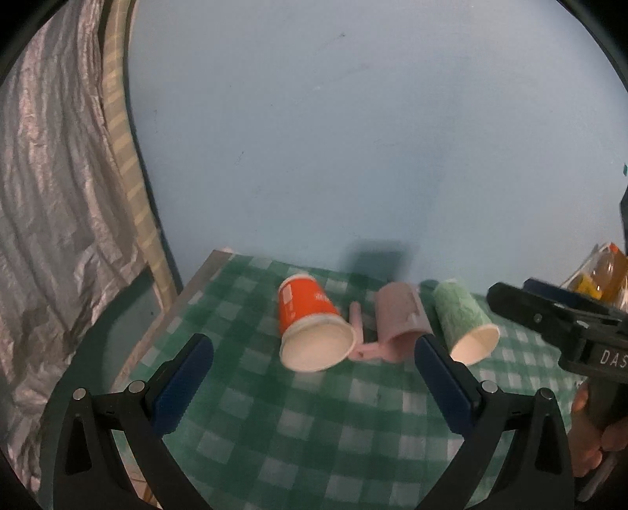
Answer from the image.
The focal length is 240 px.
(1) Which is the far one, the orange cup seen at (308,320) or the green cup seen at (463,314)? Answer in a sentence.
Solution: Between the orange cup seen at (308,320) and the green cup seen at (463,314), the one lying at greater depth is the green cup.
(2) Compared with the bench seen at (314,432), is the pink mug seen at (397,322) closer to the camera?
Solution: no
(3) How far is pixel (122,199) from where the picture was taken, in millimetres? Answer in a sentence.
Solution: The camera sees pixel (122,199) at a depth of 326 mm.
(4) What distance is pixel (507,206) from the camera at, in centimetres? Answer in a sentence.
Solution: Seen from the camera, pixel (507,206) lies at a depth of 30.7 cm.
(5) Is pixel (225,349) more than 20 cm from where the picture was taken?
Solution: yes
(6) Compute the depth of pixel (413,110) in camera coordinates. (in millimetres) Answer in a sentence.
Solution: Looking through the camera, pixel (413,110) is about 260 mm away.
